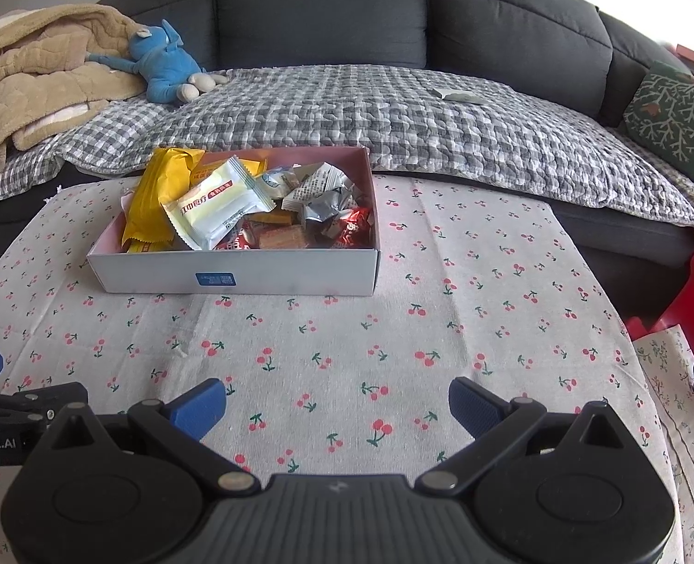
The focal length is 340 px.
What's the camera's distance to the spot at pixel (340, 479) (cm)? That's 5.2 centimeters.
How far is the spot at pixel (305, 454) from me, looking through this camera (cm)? That's 18.1 centimeters.
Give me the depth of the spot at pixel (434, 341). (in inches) Approximately 9.6 inches.
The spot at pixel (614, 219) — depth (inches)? Looks like 16.9 inches.
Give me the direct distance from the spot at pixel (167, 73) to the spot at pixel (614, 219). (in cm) 92.2 centimeters
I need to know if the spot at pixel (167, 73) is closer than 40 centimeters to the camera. no
